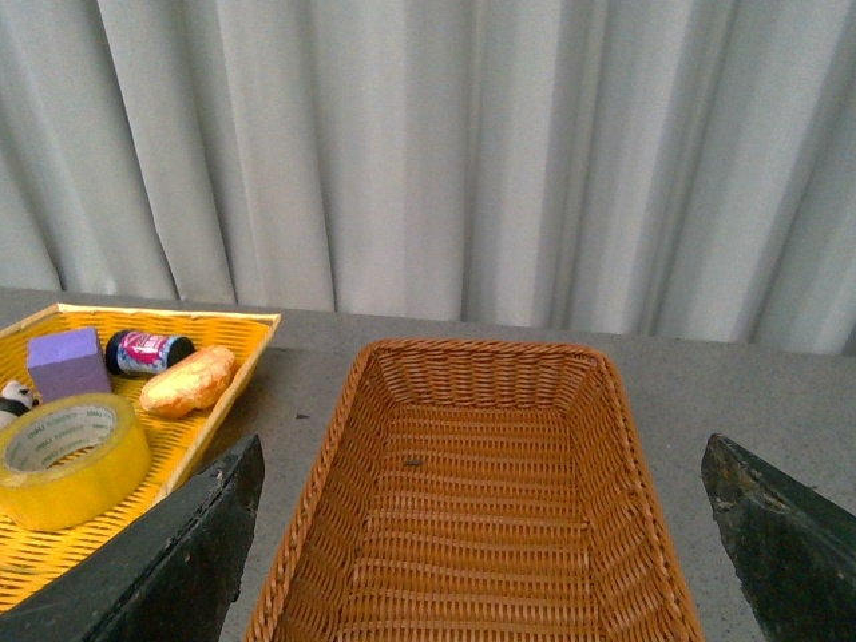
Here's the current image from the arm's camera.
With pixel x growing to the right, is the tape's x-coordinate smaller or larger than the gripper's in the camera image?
smaller
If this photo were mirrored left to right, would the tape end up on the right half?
yes
